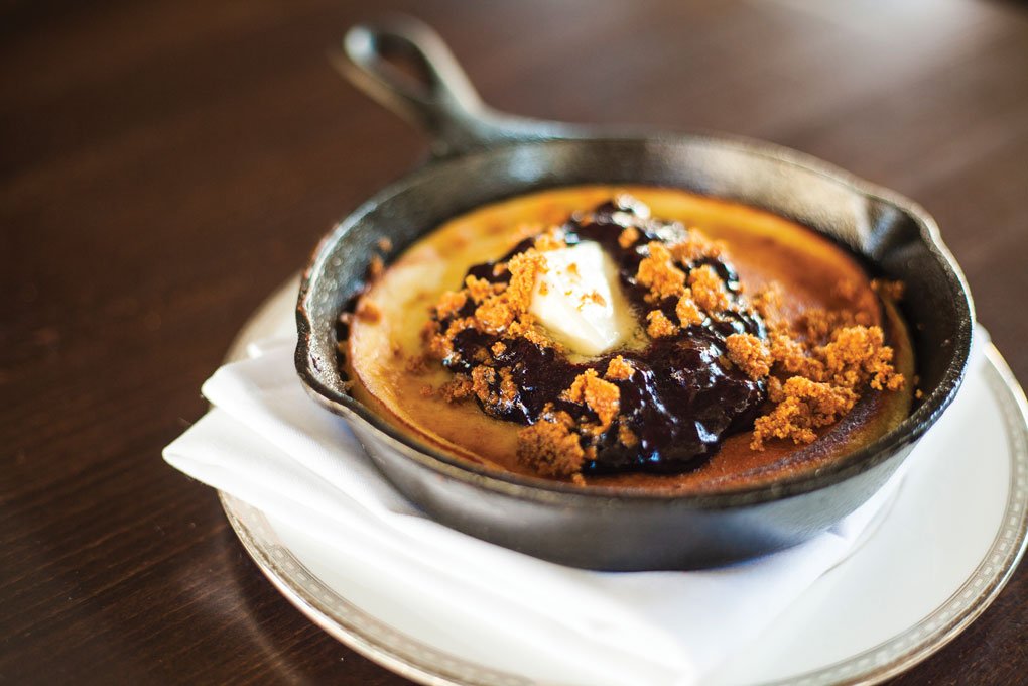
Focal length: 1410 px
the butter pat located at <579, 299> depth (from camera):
32.2 centimetres.
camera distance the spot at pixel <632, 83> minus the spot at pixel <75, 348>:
12.5 centimetres.
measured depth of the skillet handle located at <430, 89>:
41.1 centimetres.
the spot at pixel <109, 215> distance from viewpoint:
44.1 centimetres.
